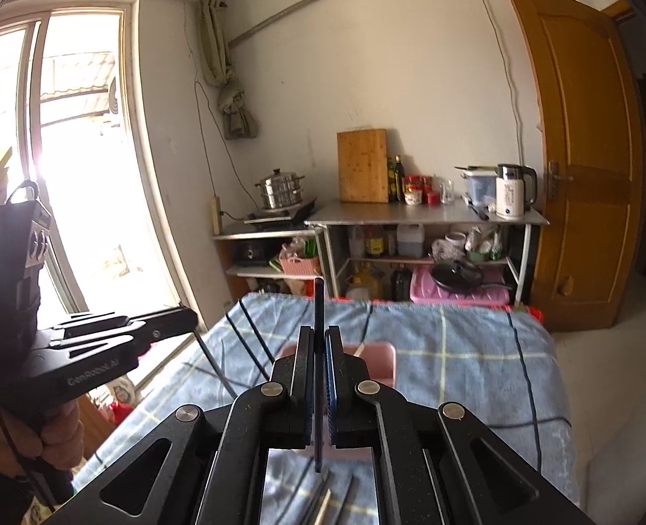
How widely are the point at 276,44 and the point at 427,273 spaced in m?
1.791

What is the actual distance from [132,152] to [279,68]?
1087mm

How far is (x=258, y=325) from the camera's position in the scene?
0.643 metres

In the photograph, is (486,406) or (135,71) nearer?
(486,406)

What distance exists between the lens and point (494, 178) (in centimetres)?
111.2

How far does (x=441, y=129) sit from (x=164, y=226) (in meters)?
1.662

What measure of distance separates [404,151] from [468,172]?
0.431 metres

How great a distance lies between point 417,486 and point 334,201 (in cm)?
172.1

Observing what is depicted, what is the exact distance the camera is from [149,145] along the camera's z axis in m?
1.143

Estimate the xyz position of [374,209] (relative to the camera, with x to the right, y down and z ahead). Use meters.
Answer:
(0.279, -0.288, 1.437)

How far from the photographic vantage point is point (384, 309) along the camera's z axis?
2.032 ft

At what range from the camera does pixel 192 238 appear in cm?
146.9

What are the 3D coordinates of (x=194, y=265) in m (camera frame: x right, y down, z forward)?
(-0.765, 0.015, 1.500)

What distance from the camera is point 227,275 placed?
1.741 metres

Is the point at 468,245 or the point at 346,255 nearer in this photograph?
the point at 468,245

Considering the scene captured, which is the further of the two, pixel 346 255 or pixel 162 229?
pixel 346 255

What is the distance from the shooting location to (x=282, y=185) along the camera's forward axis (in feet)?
4.894

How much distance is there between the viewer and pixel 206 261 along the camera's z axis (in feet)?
5.194

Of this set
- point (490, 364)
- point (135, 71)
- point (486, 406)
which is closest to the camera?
point (486, 406)

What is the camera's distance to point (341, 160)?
1.583 metres

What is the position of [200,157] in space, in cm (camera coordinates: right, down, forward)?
(-74.0, -64.1, 144.7)

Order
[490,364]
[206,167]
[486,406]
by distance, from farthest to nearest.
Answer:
[206,167] > [490,364] > [486,406]

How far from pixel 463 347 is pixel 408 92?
1442 millimetres
